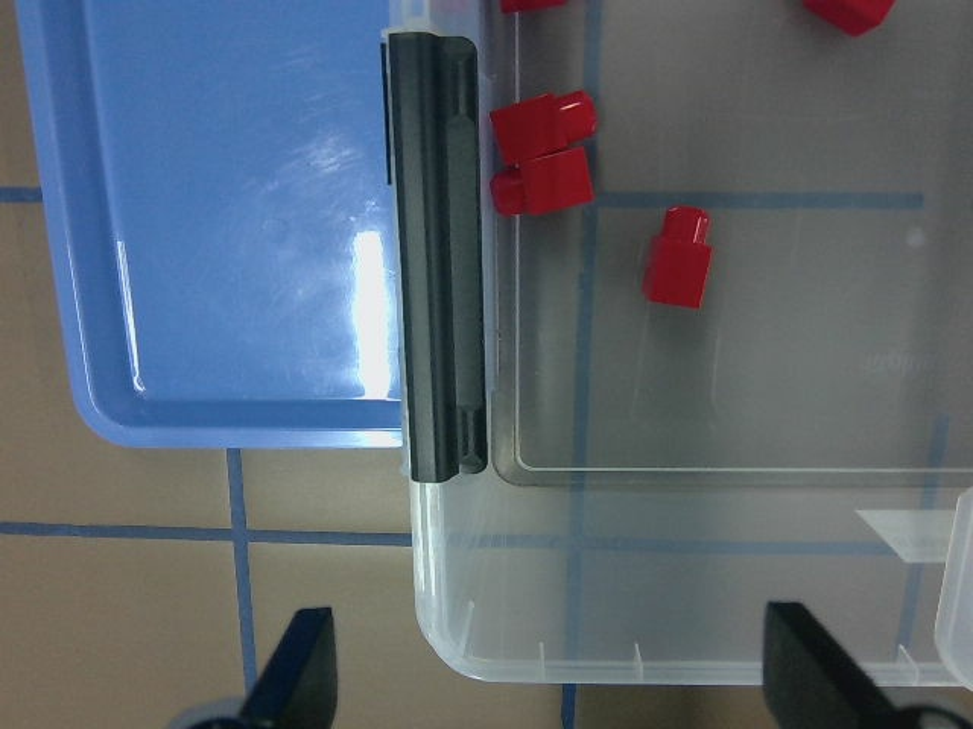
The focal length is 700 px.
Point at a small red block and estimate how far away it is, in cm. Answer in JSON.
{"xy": [549, 183], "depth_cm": 40.2}
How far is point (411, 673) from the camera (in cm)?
53.0
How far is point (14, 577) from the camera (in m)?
0.53
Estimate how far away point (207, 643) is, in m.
0.53
